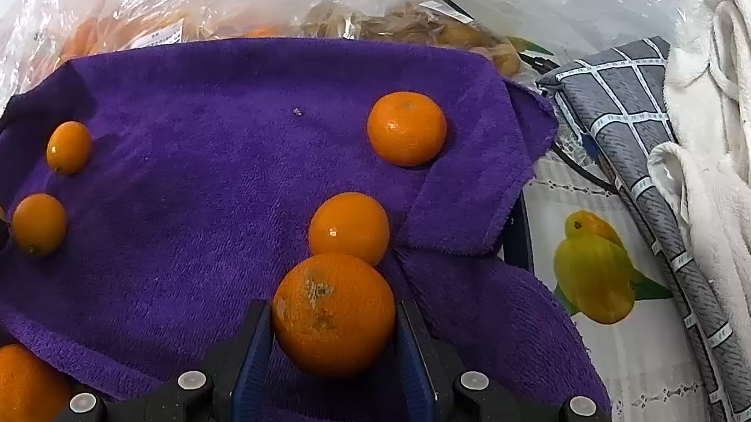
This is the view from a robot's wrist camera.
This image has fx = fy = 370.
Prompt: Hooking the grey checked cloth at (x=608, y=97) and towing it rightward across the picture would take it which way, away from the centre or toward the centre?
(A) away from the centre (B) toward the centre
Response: (A)

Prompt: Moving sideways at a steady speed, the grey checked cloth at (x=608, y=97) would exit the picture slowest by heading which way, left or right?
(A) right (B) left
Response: (B)

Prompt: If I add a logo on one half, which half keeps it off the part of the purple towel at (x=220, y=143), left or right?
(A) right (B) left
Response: (A)

